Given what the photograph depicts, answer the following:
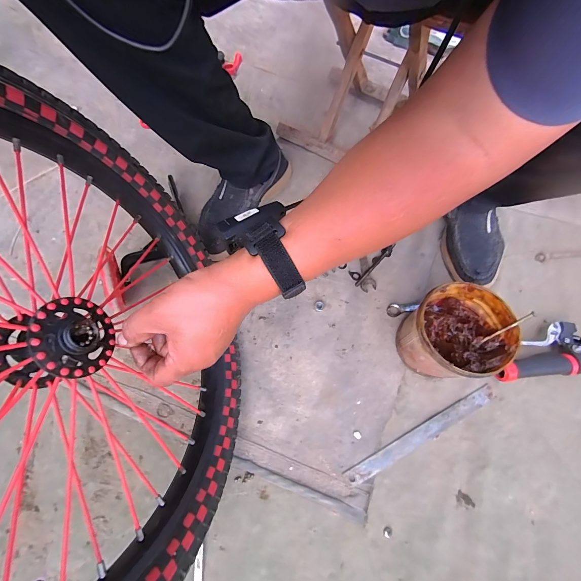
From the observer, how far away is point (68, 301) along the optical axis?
0.806 feet

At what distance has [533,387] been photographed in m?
0.46

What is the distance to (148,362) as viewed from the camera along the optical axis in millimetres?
264

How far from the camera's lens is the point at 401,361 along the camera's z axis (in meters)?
0.48

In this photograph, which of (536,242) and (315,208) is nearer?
(315,208)

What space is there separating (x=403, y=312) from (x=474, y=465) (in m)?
0.24

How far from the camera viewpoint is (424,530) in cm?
38.6

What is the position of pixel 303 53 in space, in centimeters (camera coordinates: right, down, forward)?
(3.5, -61.8, 75.0)

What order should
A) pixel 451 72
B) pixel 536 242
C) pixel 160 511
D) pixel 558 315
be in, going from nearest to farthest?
pixel 451 72 < pixel 160 511 < pixel 558 315 < pixel 536 242

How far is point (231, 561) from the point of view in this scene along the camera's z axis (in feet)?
1.25

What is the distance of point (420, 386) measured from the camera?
0.47 meters

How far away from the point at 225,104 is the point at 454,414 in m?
0.56

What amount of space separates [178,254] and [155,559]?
13.30 inches

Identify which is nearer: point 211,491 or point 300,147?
point 211,491

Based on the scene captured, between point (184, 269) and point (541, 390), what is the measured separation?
1.940ft

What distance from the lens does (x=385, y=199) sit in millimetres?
213

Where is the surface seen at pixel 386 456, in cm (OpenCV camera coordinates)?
(14.0, 24.2, 41.9)

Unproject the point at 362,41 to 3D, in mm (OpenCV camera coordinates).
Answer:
(131, -455, 525)

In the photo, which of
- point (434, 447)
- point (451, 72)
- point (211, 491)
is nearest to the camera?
point (451, 72)

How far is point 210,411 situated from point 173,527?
4.93 inches

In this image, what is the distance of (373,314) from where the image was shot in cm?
51.5

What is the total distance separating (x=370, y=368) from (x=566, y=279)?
0.43 metres

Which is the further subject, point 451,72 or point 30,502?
point 30,502
